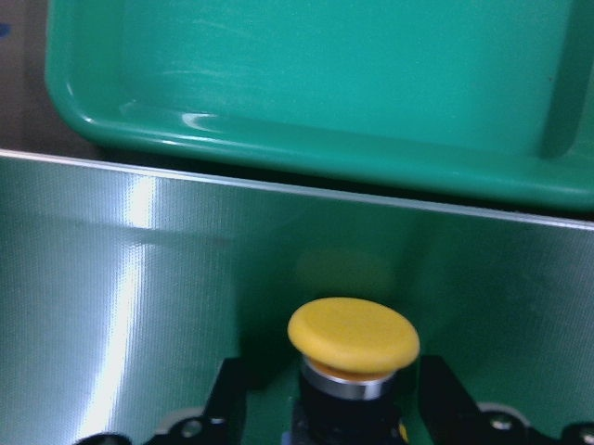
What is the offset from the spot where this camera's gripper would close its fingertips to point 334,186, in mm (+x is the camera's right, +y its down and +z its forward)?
(4, -73, 27)

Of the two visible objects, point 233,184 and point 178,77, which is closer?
point 233,184

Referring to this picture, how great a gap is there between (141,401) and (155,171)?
3.30 inches

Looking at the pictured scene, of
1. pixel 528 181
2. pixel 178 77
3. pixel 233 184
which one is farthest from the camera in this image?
pixel 178 77

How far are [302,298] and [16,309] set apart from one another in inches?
3.98

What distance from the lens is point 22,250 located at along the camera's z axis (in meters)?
0.148

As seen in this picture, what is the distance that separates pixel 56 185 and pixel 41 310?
1.77 inches

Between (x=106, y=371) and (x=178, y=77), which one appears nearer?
(x=106, y=371)

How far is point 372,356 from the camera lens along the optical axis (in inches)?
4.78

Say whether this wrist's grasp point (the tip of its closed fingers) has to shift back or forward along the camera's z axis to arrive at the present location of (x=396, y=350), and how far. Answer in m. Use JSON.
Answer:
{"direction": "back", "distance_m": 0.036}

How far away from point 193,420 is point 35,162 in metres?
0.098

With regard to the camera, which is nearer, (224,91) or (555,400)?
(555,400)

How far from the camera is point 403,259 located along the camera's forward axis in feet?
0.477

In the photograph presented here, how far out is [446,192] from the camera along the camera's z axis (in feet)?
0.591

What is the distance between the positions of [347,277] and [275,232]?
0.029 meters

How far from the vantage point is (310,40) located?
0.195 metres

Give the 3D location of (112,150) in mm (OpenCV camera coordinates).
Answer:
(-85, -33, 197)

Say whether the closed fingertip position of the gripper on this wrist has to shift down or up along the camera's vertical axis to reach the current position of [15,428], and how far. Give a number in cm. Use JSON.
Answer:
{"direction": "down", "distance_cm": 2.0}

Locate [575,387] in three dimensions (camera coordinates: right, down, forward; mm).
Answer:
(98, 58, 151)

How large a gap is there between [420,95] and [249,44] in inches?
3.20

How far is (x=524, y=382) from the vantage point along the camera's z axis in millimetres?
152

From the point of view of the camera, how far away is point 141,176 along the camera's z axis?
14.3 centimetres

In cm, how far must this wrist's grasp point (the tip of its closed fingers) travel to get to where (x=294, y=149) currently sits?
9.2

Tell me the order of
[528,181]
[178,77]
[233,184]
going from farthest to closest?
[178,77] > [528,181] > [233,184]

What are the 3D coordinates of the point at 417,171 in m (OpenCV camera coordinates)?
(0.049, -0.021, 0.179)

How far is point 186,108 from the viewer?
20.1 cm

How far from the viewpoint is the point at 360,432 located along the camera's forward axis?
0.124 metres
